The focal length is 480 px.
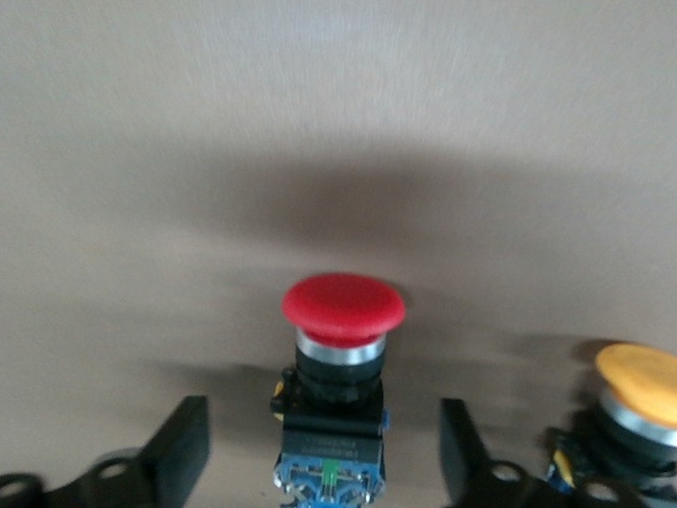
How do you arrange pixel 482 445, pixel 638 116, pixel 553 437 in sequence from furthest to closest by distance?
1. pixel 553 437
2. pixel 638 116
3. pixel 482 445

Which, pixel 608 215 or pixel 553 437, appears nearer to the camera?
pixel 608 215

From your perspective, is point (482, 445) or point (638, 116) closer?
point (482, 445)

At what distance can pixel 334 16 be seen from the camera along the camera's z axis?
0.485ft

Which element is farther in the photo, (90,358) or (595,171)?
(90,358)

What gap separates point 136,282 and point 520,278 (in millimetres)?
138

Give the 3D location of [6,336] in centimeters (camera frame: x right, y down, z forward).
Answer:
(-12.6, 3.1, 18.6)

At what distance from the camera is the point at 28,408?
0.634 ft

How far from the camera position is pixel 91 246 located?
0.570 feet

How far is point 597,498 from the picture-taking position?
0.316 feet

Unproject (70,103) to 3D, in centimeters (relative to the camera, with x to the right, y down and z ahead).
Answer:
(-9.0, -5.0, 16.1)

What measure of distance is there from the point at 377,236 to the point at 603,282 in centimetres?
8.1

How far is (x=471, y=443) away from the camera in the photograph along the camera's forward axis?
0.123 m

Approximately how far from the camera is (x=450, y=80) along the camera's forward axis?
0.150 meters

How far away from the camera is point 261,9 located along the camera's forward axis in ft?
0.489

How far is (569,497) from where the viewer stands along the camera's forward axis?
102mm

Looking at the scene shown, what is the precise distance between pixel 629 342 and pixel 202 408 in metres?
0.150

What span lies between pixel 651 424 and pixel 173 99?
186 mm

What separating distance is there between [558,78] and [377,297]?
91 millimetres

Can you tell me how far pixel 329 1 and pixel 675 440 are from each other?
0.574 ft

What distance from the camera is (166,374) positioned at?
18.5cm

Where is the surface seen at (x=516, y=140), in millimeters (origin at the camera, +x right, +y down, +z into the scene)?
(59, -37, 153)

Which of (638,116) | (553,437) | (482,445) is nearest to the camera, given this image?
(482,445)
